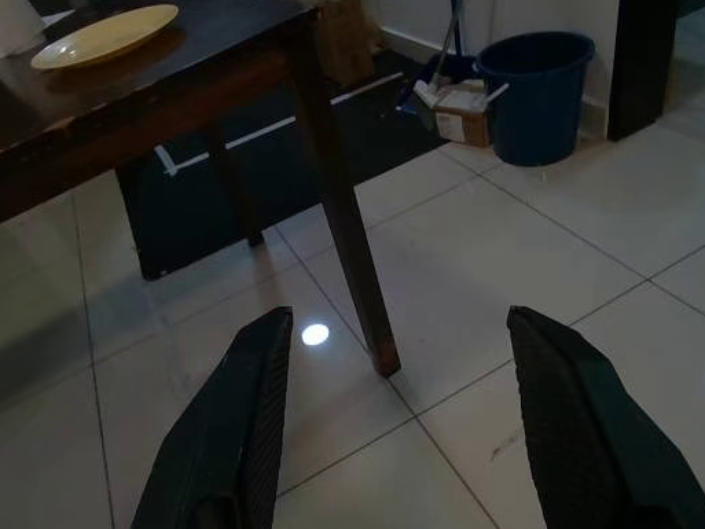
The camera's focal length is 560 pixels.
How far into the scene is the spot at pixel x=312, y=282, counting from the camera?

134.1 centimeters

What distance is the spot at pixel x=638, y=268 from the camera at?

116.0 centimeters

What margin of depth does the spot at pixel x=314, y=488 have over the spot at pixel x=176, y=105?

33.4 centimeters

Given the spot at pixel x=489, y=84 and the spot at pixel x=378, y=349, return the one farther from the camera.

The spot at pixel x=489, y=84

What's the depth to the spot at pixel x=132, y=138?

60.4 centimeters

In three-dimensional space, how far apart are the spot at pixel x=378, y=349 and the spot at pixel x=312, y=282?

35.4 centimeters

